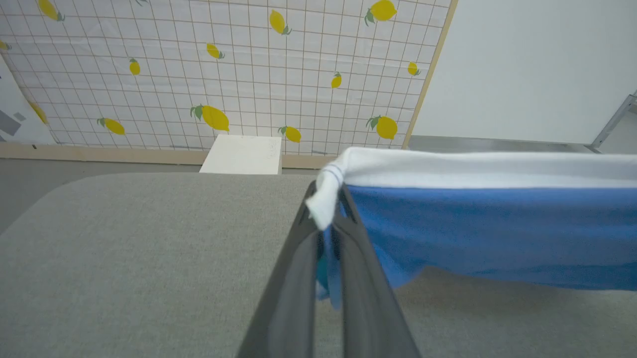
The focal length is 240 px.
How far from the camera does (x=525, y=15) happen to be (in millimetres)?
808

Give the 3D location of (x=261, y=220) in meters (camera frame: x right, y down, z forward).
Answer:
(-0.068, 0.061, 0.296)

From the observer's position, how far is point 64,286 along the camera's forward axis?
0.22 m

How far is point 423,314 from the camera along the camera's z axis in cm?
21.9

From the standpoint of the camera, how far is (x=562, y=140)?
3.863 feet

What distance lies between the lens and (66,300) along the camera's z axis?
20.7 cm

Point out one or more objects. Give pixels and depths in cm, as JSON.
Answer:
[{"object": "lemon-patterned wall", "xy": [239, 64], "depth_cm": 69.4}]

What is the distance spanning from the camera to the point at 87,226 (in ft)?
0.90

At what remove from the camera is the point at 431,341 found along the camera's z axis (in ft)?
0.66

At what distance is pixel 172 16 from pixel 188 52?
90 mm

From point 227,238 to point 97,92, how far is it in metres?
0.78

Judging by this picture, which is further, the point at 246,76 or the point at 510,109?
the point at 510,109

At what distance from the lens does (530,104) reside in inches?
40.62

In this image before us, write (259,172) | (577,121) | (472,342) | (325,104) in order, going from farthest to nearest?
(577,121)
(325,104)
(259,172)
(472,342)

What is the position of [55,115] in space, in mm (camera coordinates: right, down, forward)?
(-840, -173, 742)

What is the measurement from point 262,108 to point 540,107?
120.2 cm

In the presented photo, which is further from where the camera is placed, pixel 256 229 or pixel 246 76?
pixel 246 76

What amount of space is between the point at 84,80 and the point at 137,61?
0.18 m
